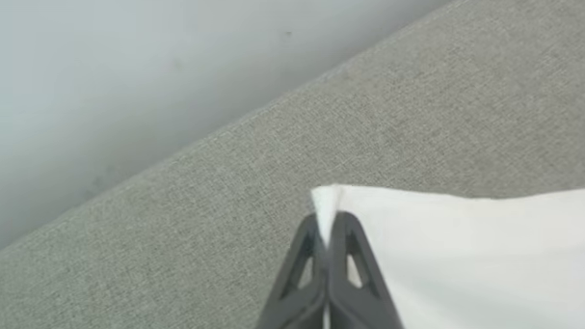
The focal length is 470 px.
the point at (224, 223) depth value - 0.217m.
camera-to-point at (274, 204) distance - 0.221m.
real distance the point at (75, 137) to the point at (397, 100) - 0.233m.
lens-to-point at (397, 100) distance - 0.250m.
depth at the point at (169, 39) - 0.339m.
